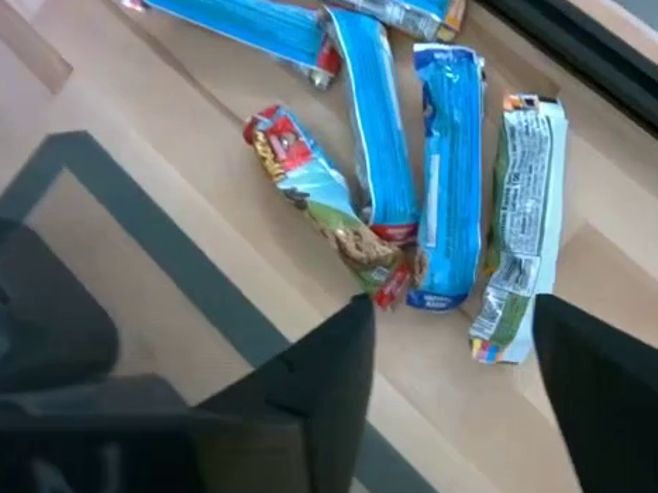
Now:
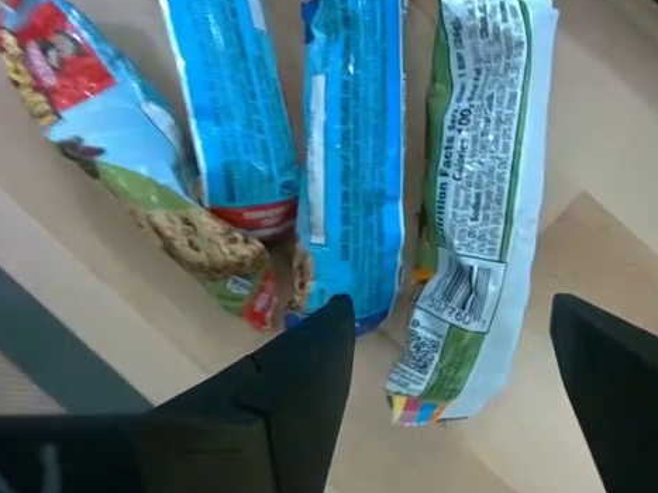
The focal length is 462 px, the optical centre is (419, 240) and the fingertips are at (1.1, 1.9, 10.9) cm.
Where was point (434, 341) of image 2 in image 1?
[499, 303]
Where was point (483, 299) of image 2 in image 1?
[528, 276]
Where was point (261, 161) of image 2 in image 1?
[400, 200]
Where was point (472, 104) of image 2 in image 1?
[520, 170]
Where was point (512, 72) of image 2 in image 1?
[542, 153]
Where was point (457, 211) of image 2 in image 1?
[512, 229]
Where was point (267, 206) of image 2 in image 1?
[401, 226]
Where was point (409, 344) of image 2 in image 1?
[484, 306]
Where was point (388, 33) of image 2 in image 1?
[473, 132]
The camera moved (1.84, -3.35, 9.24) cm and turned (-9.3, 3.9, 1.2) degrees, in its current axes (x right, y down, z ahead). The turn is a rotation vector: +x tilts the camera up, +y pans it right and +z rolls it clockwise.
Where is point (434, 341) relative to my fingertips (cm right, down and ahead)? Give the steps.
In image 1: (499, 303)
Lens distortion: small
Without the rotation = (499, 303) rotated by (9.3, -3.9, -1.2) degrees = (467, 226)
Disparity in y = 226 − 341 = -115 px
Pixels from centre = 226 − 240 = -14 px
Depth = (focal length × move down − pixels from centre × move ahead) / disparity = (462 × (-3.35) − (-14) × 9.24) / (-115) = (-1547.7 − (-129.36)) / (-115) = -1418.34 / (-115) = 12.3 cm
Right of the camera = (x − centre x) × depth / focal length = (434 − 419) × 12.3 / 462 = 0.4 cm
Down from the camera = (y − centre y) × depth / focal length = (341 − 240) × 12.3 / 462 = 2.7 cm
Offset = (right, down, depth) − fingertips = (0.4, 2.7, 12.3) − (1.1, 1.9, 10.9) = (-0.7, 0.8, 1.4) cm
Would the fingertips close on that exact spot? maybe
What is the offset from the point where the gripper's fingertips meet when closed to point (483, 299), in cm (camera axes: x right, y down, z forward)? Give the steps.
In image 1: (528, 276)
Lens distortion: small
Without the rotation = (528, 276) rotated by (9.3, -3.9, -1.2) degrees = (495, 199)
Disparity in y = 199 − 299 = -100 px
Pixels from centre = 199 − 240 = -41 px
Depth = (focal length × move down − pixels from centre × move ahead) / disparity = (462 × (-3.35) − (-41) × 9.24) / (-100) = (-1547.7 − (-378.84)) / (-100) = -1168.86 / (-100) = 11.7 cm
Right of the camera = (x − centre x) × depth / focal length = (483 − 419) × 11.7 / 462 = 1.6 cm
Down from the camera = (y − centre y) × depth / focal length = (299 − 240) × 11.7 / 462 = 1.5 cm
Offset = (right, down, depth) − fingertips = (1.6, 1.5, 11.7) − (1.1, 1.9, 10.9) = (0.5, -0.4, 0.8) cm
Would the fingertips close on that exact spot? maybe
